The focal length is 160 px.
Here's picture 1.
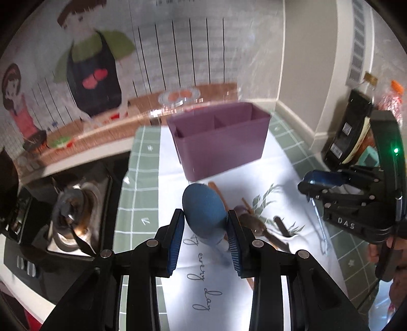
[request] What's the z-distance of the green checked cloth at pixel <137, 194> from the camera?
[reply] 0.290 meters.
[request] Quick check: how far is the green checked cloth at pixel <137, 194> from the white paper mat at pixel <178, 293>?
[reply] ~0.199 meters
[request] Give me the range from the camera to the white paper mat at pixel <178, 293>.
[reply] The depth is 0.176 meters.
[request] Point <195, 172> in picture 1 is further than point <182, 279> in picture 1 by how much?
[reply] Close to 0.106 meters.
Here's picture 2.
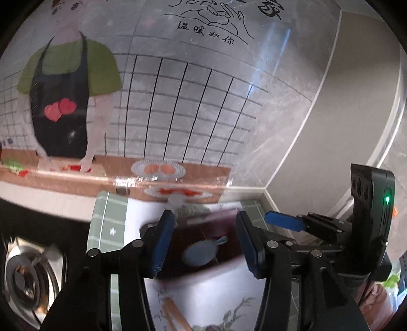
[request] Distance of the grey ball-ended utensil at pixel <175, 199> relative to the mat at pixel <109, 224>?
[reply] About 0.163 meters apart.
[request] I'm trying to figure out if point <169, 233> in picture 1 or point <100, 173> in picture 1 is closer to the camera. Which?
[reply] It looks like point <169, 233> in picture 1 is nearer.
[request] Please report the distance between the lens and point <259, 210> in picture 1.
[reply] Somewhere near 0.261 meters.
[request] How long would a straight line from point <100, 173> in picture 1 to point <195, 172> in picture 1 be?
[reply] It's about 0.217 meters.
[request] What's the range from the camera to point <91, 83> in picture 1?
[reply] Looks like 0.289 meters.
